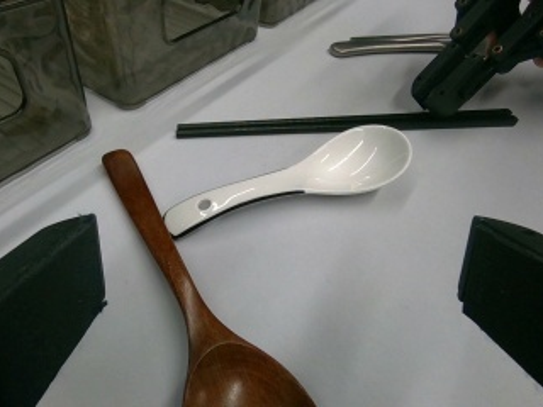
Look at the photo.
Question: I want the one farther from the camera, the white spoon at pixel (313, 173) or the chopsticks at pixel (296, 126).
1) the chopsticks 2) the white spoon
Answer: 1

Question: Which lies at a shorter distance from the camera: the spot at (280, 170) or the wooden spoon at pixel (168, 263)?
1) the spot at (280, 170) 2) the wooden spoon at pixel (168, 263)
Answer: 2

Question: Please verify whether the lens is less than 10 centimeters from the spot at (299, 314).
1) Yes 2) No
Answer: 2

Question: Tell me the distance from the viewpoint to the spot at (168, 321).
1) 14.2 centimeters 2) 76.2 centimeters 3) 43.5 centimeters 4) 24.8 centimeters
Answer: 1

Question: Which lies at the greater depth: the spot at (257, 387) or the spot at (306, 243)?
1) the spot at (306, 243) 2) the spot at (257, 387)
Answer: 1

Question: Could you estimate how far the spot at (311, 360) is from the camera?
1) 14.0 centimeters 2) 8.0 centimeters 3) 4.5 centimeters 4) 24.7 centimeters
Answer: 1

